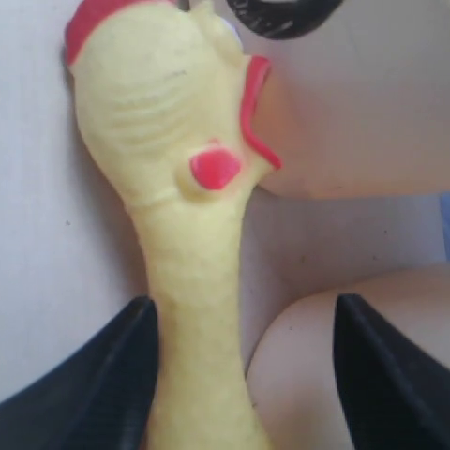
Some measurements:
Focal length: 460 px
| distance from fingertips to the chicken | 6.6 centimetres |
